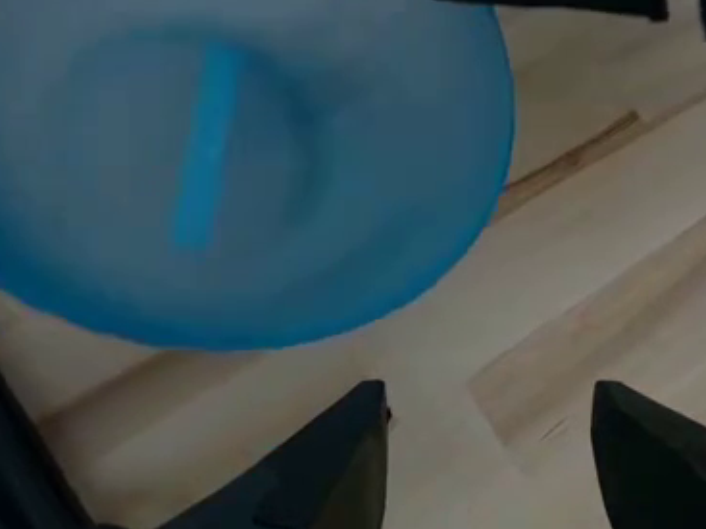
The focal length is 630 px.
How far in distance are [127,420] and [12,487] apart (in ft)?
0.124

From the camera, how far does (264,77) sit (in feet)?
0.789

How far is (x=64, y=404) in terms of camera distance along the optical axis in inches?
8.79

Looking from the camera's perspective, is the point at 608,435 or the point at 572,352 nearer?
the point at 608,435

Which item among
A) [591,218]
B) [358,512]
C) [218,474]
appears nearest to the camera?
[358,512]

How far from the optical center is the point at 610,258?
241 millimetres

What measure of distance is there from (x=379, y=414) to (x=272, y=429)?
0.141 m

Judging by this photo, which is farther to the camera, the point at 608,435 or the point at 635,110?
the point at 635,110

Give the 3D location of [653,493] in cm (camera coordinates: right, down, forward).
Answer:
(3.8, 2.9, 7.4)

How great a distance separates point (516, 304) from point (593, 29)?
4.95 inches

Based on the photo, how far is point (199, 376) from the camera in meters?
0.227

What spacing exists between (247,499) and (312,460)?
0.035 ft

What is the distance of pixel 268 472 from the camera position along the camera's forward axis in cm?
7.2

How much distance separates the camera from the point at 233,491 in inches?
2.68

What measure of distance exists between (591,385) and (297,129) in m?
0.148

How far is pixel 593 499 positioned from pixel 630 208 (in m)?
0.118

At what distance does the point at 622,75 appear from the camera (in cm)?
25.8

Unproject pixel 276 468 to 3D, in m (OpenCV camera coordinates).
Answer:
(-0.009, 0.024, 0.072)

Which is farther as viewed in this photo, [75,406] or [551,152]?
[551,152]

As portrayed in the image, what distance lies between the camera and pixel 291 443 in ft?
0.263

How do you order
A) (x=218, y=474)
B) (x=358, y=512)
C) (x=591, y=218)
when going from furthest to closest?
1. (x=591, y=218)
2. (x=218, y=474)
3. (x=358, y=512)

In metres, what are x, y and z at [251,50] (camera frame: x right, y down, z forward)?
(-0.036, -0.078, 0.241)

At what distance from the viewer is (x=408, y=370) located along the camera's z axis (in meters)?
0.230
